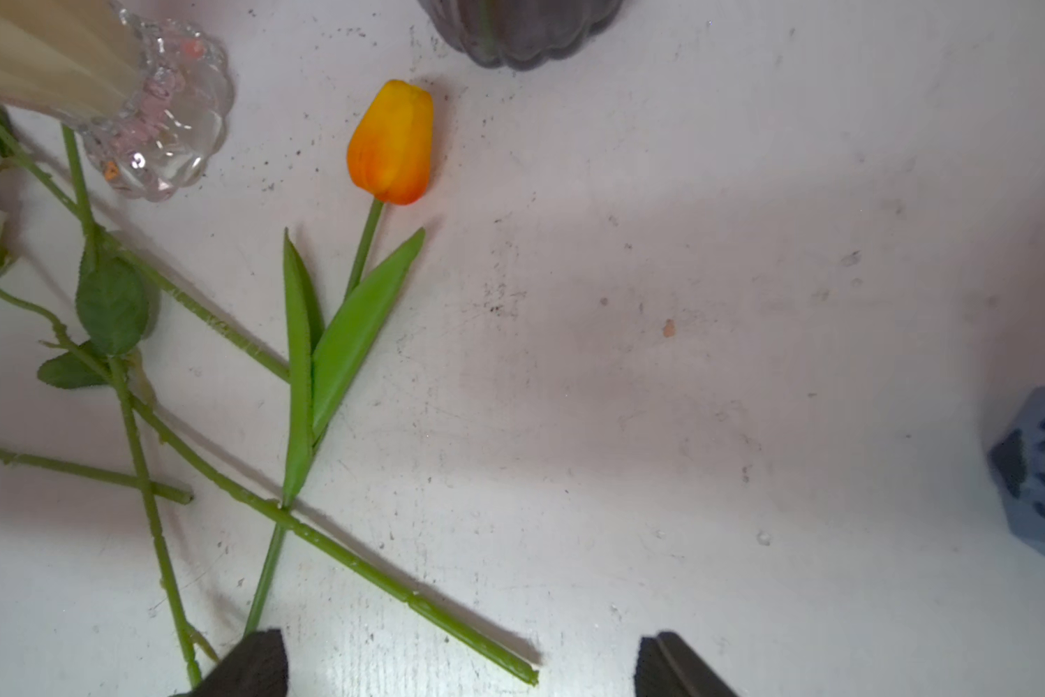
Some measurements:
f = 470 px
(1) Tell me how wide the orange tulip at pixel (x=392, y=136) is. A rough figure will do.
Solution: about 33 mm
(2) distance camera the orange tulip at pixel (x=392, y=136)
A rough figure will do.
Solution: about 190 mm
